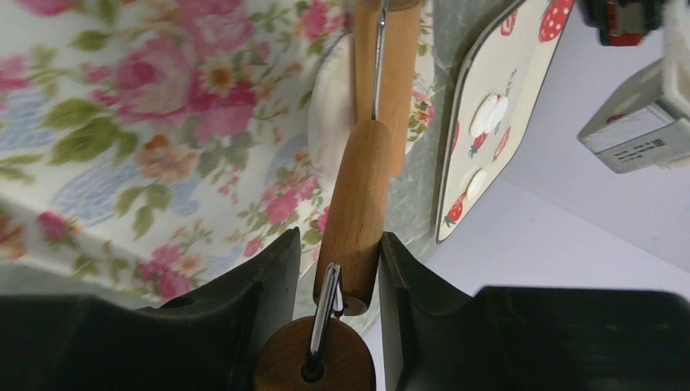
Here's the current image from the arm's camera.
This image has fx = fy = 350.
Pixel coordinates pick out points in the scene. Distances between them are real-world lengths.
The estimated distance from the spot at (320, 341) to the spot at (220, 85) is 10.9 cm.
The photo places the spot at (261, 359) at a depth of 8.7 cm.
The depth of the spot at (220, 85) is 14.3 cm.
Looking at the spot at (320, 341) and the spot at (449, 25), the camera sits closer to the spot at (320, 341).
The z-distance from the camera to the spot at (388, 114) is 18.5 cm.
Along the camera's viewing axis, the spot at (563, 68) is 53.6 cm out.
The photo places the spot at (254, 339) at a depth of 8.0 cm.
